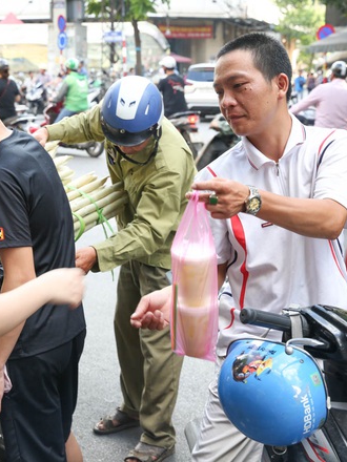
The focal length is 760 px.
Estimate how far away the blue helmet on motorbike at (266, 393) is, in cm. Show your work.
Opposite edges: (217, 392), (327, 392)
True size ≈ 25.6 cm
Apparent size = 327 − 217 = 110 px
Distance = focal length × true size / apparent size = 760 × 25.6 / 110 = 176.9 cm
